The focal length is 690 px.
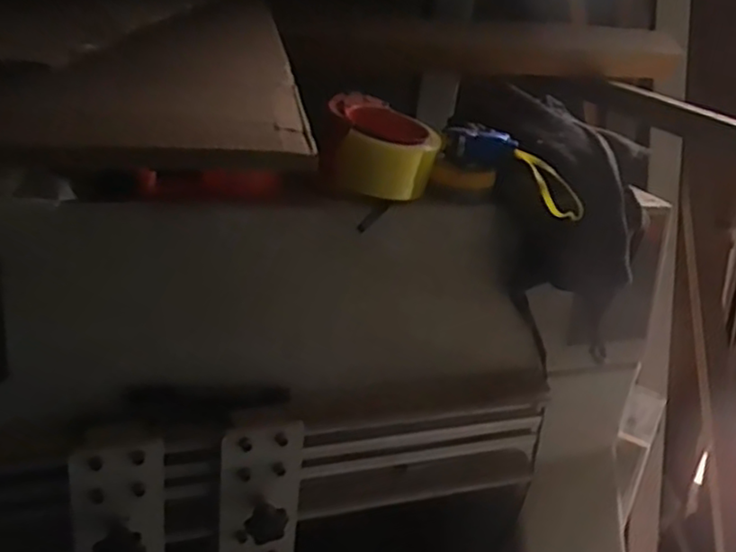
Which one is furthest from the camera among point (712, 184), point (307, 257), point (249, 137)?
point (712, 184)

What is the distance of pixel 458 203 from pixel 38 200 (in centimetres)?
36.4

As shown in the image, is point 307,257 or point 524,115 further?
point 524,115

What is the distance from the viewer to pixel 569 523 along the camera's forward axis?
2.777 feet

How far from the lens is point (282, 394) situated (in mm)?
641

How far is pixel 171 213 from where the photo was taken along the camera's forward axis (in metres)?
0.586

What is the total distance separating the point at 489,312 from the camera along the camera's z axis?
0.697m

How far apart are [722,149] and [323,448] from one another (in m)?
0.783

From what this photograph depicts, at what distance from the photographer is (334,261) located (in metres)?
0.629

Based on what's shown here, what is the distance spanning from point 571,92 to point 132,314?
0.996 metres

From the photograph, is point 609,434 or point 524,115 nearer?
point 524,115

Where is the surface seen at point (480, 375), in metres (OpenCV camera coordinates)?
(0.116, 0.102, 0.708)

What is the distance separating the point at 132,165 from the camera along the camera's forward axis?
0.533 m

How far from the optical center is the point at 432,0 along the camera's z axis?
1.161 meters

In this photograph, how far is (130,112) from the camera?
0.439m

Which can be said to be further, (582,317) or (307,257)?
(582,317)

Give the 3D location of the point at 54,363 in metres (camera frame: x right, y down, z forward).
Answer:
(-0.258, 0.072, 0.578)

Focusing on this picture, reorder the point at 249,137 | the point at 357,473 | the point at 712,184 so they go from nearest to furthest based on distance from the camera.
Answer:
1. the point at 249,137
2. the point at 357,473
3. the point at 712,184

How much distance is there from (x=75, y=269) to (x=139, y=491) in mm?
190

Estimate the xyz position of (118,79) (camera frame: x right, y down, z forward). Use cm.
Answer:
(-15.1, -11.8, 42.4)

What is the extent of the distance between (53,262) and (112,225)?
5.8cm

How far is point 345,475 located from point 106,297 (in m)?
0.283

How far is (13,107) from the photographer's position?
0.369 m
